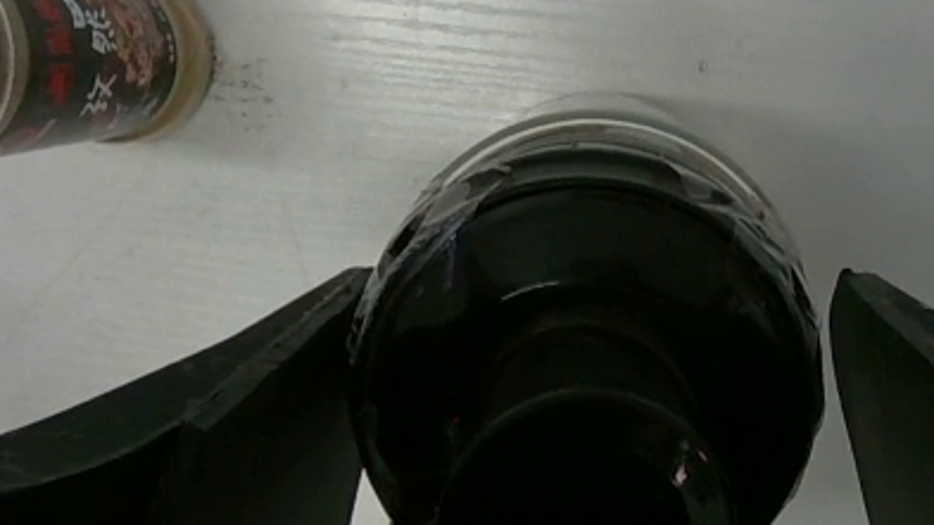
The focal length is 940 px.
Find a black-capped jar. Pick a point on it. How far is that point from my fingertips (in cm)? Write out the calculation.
Where the fingertips would meet: at (604, 291), depth ~ 14.9 cm
Black-capped jar: at (592, 414), depth ~ 7.8 cm
Forward = object depth - fingertip depth = 7.8 - 14.9 = -7.1 cm
Right of the fingertips ~ -0.1 cm
Down from the fingertips ~ 0.1 cm
Straight-line distance = sqrt(forward**2 + right**2 + down**2) = sqrt((-7.1)**2 + (-0.1)**2 + 0.1**2) = 7.1 cm
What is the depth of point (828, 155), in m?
0.213
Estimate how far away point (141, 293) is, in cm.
21.5
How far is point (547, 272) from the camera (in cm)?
10.3
